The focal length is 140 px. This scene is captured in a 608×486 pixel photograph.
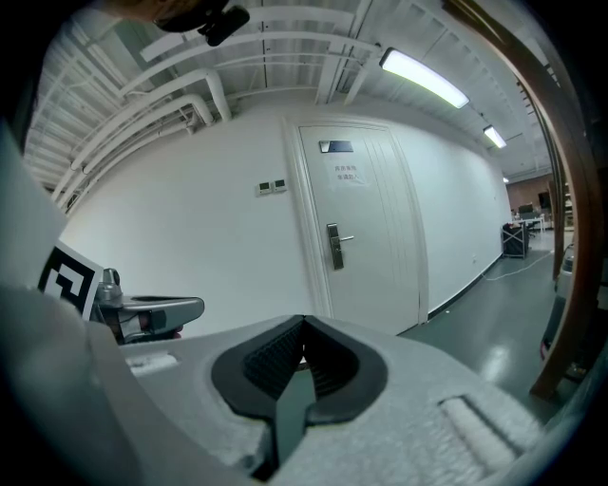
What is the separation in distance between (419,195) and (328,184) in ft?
3.03

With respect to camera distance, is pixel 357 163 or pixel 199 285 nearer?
pixel 199 285

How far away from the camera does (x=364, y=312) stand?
102.9 cm

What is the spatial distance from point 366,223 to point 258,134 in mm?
1087

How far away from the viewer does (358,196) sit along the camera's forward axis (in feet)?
3.40

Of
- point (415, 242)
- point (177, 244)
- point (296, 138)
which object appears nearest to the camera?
point (177, 244)

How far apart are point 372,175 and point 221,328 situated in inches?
66.18

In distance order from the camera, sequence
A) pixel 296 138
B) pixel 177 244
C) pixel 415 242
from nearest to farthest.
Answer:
pixel 177 244 → pixel 296 138 → pixel 415 242

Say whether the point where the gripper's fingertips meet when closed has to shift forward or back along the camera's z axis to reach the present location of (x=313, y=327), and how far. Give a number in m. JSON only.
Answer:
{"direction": "back", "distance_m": 0.020}

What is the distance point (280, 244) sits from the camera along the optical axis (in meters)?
0.95

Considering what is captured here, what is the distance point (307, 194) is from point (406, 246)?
932 mm

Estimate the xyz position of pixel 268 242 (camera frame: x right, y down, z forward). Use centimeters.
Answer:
(-24.3, -0.1, 94.2)

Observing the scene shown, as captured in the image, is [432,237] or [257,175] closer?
[257,175]

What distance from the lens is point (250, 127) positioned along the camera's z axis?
0.93 meters

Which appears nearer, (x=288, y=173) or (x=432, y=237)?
(x=288, y=173)

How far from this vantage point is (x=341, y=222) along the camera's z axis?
3.331ft

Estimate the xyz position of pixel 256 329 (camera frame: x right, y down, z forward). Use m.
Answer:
(-0.029, 0.052, 0.076)

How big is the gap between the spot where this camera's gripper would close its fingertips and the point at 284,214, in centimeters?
89.5

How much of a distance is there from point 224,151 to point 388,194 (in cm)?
134.4

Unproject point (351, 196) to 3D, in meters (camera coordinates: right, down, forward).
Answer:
(0.356, -0.345, 1.028)

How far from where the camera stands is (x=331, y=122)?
1016 millimetres

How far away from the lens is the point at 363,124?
1.05 m

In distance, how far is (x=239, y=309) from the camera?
906mm

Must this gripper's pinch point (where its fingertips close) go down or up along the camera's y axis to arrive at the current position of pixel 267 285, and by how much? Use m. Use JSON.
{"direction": "down", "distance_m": 0.236}

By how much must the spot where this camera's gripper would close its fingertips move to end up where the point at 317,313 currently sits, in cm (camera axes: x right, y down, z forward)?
(10.1, 46.4, 87.3)

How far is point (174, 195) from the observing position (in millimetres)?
844

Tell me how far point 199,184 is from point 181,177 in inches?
7.52
